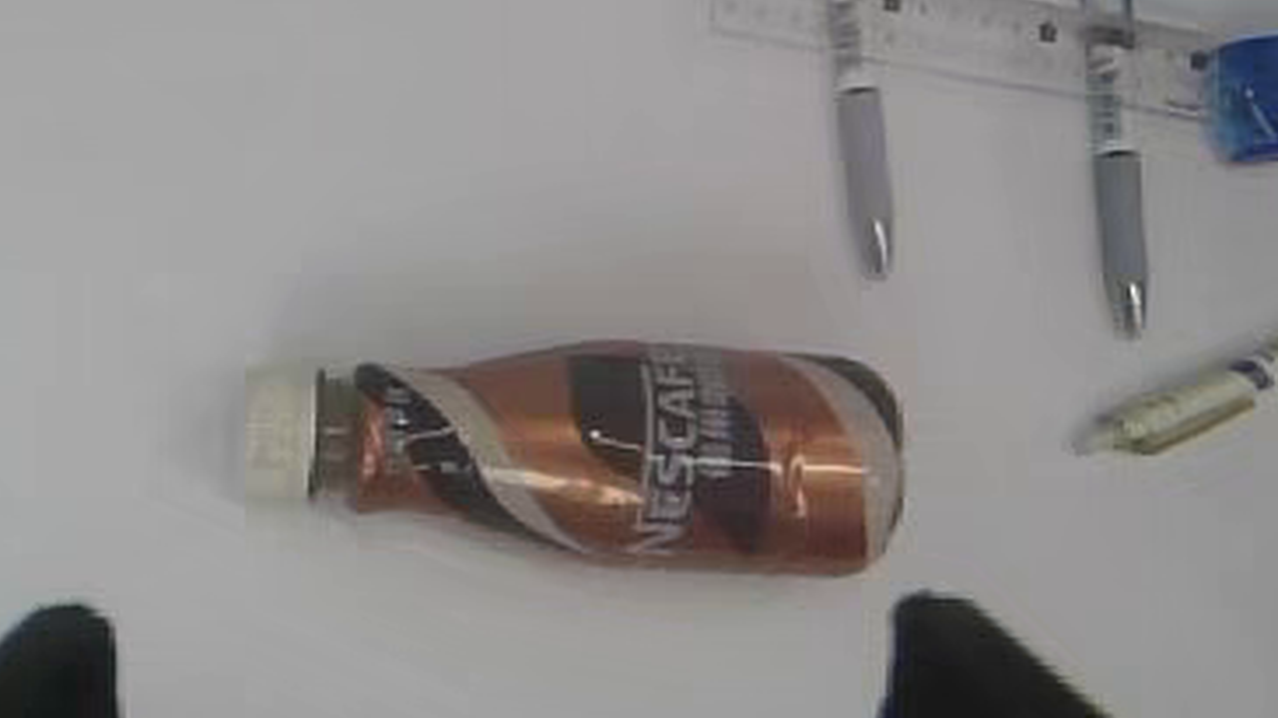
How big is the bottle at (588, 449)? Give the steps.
Actual size: about 16.0 cm
Opposite edges: (250, 426), (900, 471)
Size in pixels = sqrt((900 - 250)^2 + (471 - 426)^2) = 652 px
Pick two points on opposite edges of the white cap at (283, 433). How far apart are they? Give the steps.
Actual size: about 3.2 cm
Opposite edges: (283, 366), (283, 499)
Size in pixels = 499 - 366 = 133 px
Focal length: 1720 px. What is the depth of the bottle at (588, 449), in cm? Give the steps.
Depth = focal length * actual size / size in pixels = 1720 * 16.0 / 652 = 42.2 cm
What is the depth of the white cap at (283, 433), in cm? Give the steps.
Depth = focal length * actual size / size in pixels = 1720 * 3.2 / 133 = 41.4 cm
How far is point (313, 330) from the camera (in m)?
0.457
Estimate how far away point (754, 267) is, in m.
0.487
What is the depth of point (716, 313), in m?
0.482
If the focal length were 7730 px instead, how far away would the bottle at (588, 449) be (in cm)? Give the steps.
Depth = focal length * actual size / size in pixels = 7730 * 16.0 / 652 = 189.7 cm
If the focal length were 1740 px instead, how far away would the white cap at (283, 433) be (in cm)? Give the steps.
Depth = focal length * actual size / size in pixels = 1740 * 3.2 / 133 = 41.9 cm
